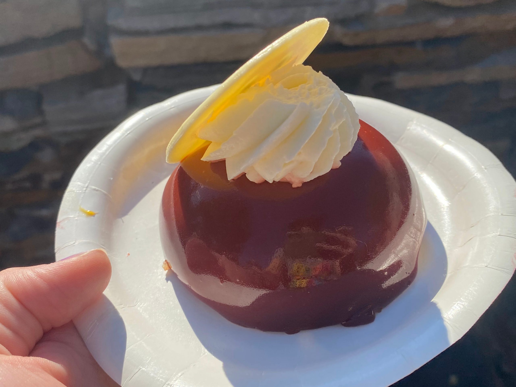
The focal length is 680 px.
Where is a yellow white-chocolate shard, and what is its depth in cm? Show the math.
Location: (244, 81)
Opposite edges: (166, 152), (324, 19)
Span in pixels = √((324 - 166)² + (152 - 19)²) = 207 px
Actual span ≈ 6.1 cm
Distance from the camera = focal length × actual span / span in pixels = 680 × 6.1 / 207 = 20.0 cm
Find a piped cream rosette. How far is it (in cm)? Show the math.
Location: (273, 116)
Opposite edges: (168, 161), (337, 88)
Span in pixels = √((337 - 168)² + (161 - 88)²) = 184 px
Actual span ≈ 5.4 cm
Distance from the camera = focal length × actual span / span in pixels = 680 × 5.4 / 184 = 20.0 cm
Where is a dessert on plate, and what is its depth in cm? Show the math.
Location: (289, 199)
Opposite edges: (245, 65), (330, 323)
Span in pixels = √((330 - 245)² + (323 - 65)²) = 272 px
Actual span ≈ 8.1 cm
Distance from the camera = focal length × actual span / span in pixels = 680 × 8.1 / 272 = 20.2 cm
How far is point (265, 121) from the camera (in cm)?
20.0
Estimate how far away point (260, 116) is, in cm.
20.0
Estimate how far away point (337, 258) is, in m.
0.201
